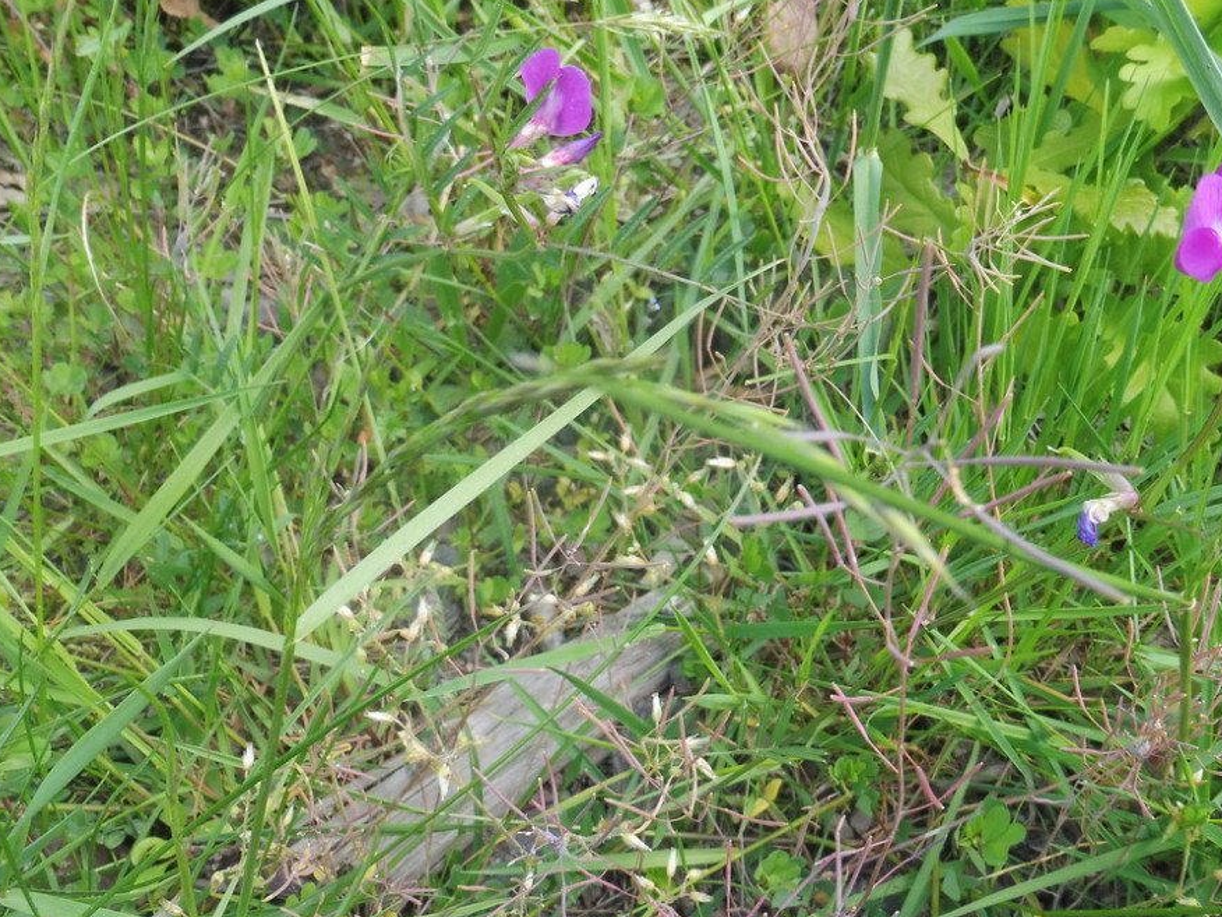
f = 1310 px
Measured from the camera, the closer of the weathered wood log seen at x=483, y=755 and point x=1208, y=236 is point x=1208, y=236.
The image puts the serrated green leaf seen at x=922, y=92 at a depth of 35 centimetres.
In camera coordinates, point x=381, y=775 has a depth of 30 centimetres.
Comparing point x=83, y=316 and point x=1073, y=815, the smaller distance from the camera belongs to point x=1073, y=815.
